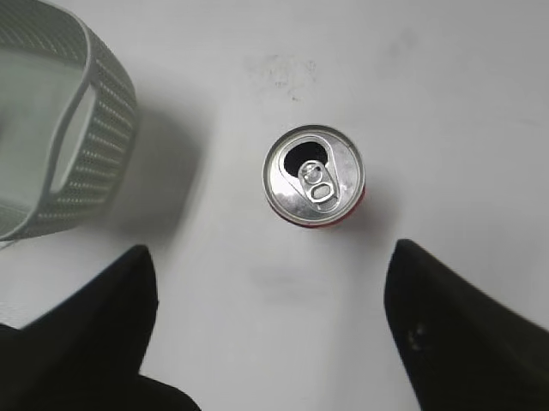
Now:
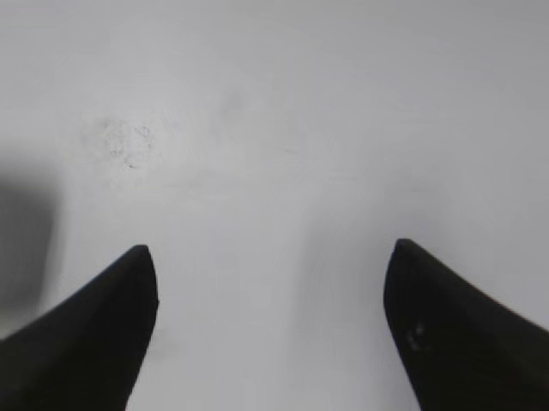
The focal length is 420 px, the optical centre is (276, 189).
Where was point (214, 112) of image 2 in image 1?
[387, 46]
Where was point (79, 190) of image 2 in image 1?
[239, 119]
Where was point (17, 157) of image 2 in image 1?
[186, 84]
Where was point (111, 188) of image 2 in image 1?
[271, 120]
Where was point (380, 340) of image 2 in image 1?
out of view
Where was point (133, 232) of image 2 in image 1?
hidden
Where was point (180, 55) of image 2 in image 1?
out of view
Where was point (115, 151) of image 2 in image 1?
[279, 82]
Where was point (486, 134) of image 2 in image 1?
out of view
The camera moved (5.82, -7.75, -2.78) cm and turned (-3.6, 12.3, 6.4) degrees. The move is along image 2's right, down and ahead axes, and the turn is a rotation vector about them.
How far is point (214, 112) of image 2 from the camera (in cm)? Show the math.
In image 1: (387, 46)
Lens distortion: small
With the camera's turn undone = (387, 46) rotated by (3.6, -12.3, -6.4) degrees = (278, 14)
Parallax in y = 14 − 112 = -98 px
Pixels from centre = 14 − 189 = -175 px
Depth = (focal length × move down − pixels from centre × move ahead) / parallax = (420 × (-7.75) − (-175) × (-2.78)) / (-98) = (-3255 − 486.5) / (-98) = -3741.5 / (-98) = 38.2 cm
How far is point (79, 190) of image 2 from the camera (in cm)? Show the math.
In image 1: (239, 119)
Lens distortion: small
With the camera's turn undone = (239, 119) rotated by (3.6, -12.3, -6.4) degrees = (134, 98)
Parallax in y = 98 − 190 = -92 px
Pixels from centre = 98 − 189 = -91 px
Depth = (focal length × move down − pixels from centre × move ahead) / parallax = (420 × (-7.75) − (-91) × (-2.78)) / (-92) = (-3255 − 252.98) / (-92) = -3507.98 / (-92) = 38.1 cm
